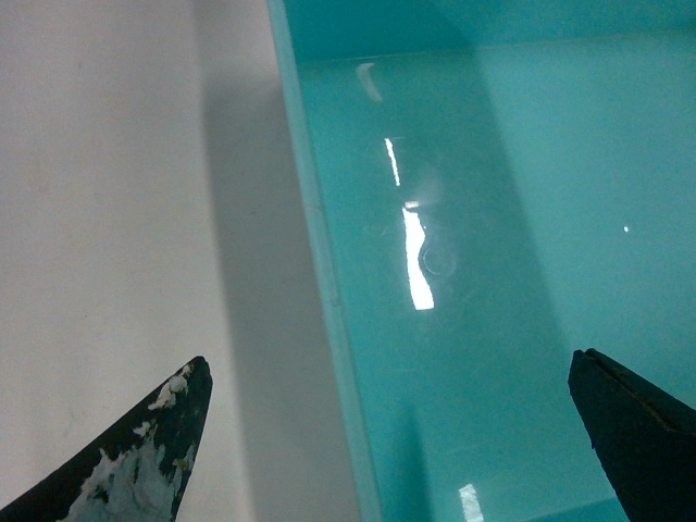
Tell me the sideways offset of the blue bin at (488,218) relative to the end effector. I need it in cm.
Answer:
5.5 centimetres to the right.
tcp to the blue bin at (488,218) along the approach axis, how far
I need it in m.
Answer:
0.116 metres.
